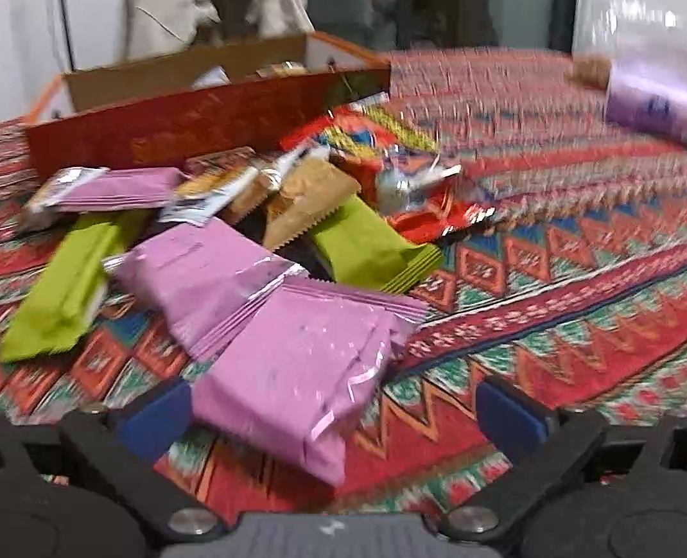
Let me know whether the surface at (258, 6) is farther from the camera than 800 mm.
yes
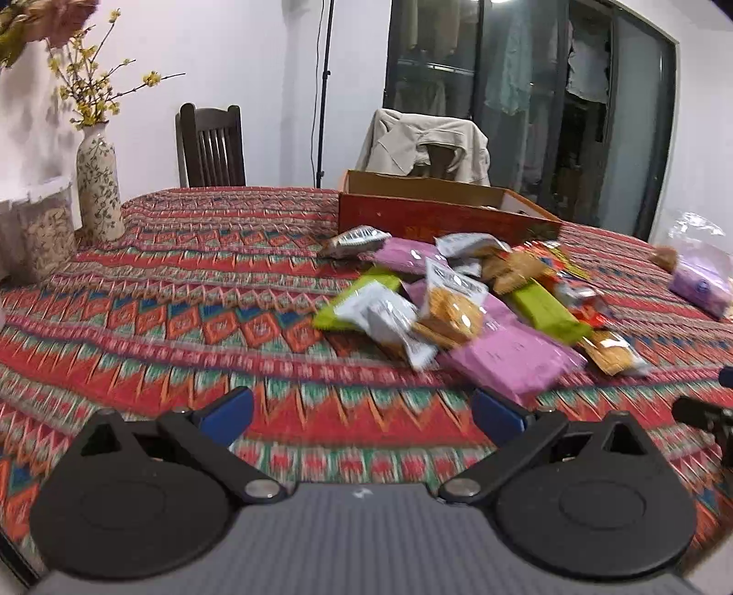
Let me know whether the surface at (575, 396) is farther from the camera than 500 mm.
no
